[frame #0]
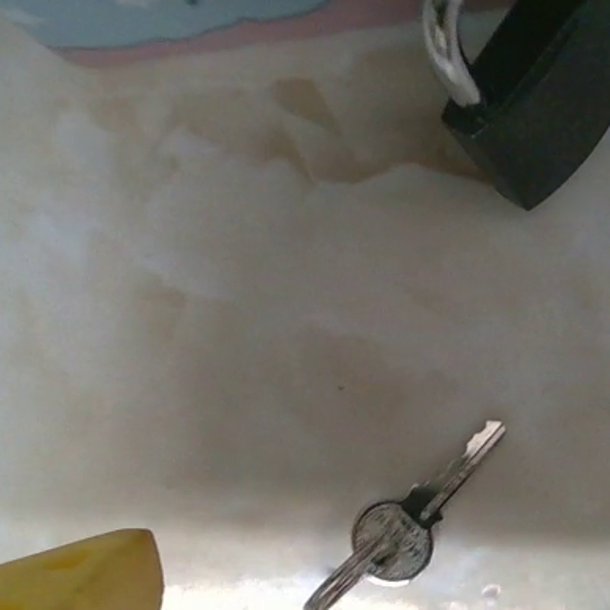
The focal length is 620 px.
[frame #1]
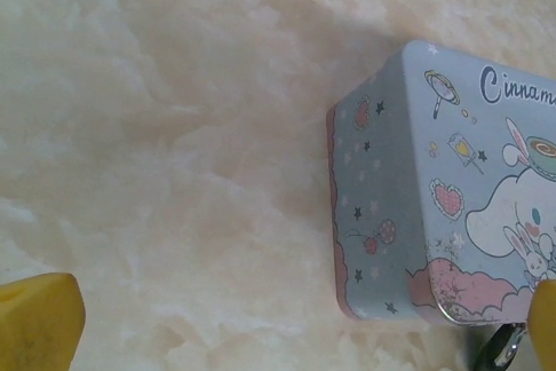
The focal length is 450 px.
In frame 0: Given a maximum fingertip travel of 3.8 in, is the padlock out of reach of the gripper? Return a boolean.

false

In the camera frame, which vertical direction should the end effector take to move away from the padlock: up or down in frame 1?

up

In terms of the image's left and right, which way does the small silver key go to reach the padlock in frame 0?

right

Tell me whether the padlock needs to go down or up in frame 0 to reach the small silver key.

down

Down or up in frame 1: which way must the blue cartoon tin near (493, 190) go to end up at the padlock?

down

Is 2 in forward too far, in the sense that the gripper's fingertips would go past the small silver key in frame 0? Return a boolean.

true

